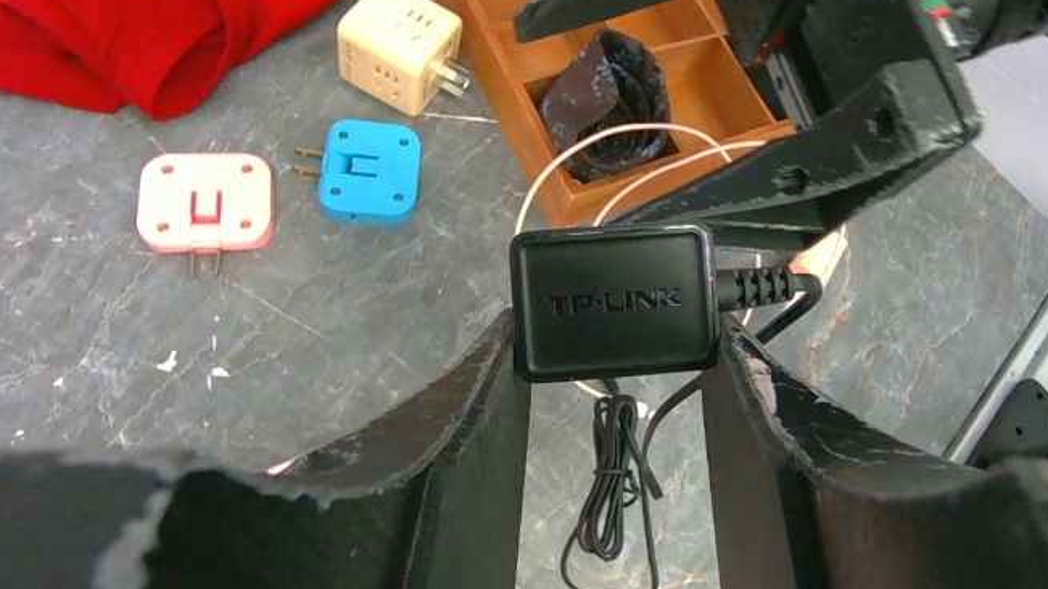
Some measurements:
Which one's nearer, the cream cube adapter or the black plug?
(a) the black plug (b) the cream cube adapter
(a)
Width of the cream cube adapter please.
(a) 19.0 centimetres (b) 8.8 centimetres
(b)
